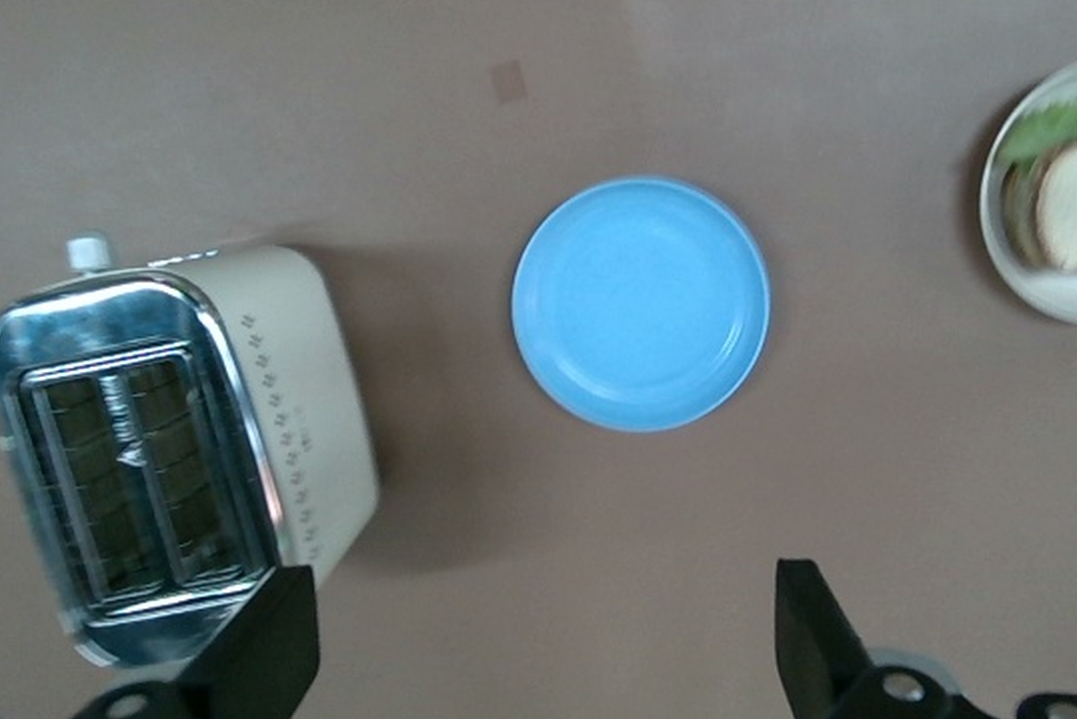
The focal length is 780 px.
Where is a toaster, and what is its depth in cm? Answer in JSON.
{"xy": [187, 445], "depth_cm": 48.3}
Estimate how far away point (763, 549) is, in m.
0.66
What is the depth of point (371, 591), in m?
0.67
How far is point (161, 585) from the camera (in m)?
0.47
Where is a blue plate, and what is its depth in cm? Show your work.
Location: (641, 281)
Edges: (513, 303), (767, 303)
Size in pixels = 767 - 513 = 254 px
True size ≈ 19.9 cm
Distance = focal length · true size / size in pixels = 780 · 19.9 / 254 = 61.1 cm
